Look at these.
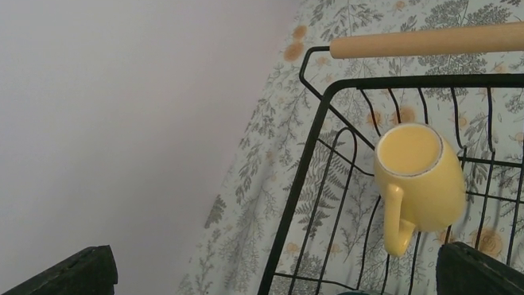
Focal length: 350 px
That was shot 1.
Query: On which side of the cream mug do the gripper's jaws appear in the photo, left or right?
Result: left
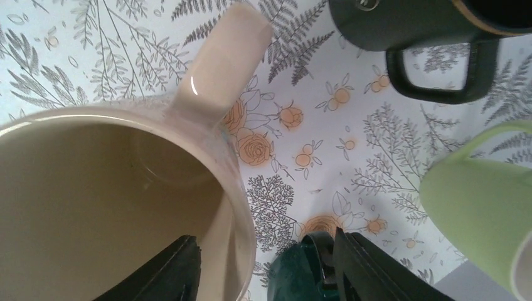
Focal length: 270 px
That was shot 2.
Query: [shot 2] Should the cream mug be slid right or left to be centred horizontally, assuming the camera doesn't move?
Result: right
